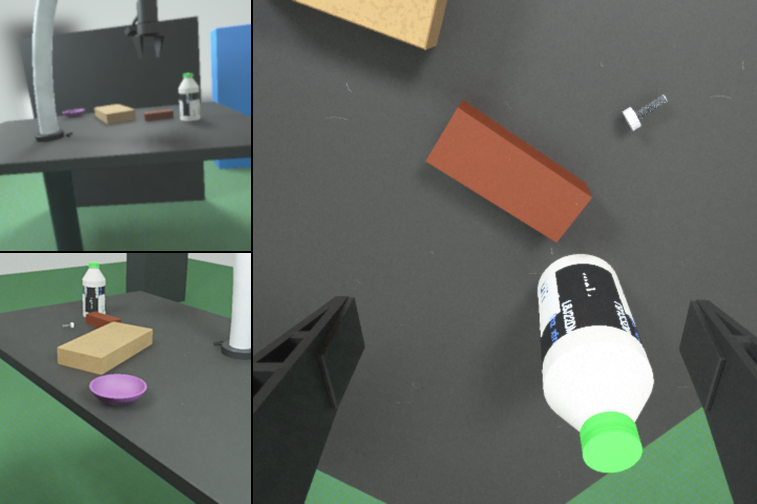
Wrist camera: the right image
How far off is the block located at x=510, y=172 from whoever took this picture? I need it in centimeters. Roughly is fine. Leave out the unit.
30
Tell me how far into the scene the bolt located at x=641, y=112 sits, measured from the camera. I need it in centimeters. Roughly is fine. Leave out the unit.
30
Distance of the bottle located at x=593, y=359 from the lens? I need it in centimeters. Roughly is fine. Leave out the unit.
25
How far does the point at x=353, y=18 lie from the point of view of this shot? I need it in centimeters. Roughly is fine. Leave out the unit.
25
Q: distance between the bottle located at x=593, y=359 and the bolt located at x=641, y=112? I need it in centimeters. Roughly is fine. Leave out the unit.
16
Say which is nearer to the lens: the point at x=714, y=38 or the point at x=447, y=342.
point at x=714, y=38
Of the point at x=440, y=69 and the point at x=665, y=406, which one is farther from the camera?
point at x=665, y=406
